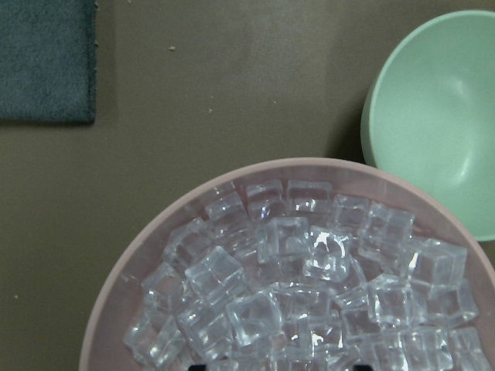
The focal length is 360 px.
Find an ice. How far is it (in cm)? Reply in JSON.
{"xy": [265, 196], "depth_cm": 19.3}
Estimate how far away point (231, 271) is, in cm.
19.8
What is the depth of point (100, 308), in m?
0.151
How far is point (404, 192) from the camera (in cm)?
16.6
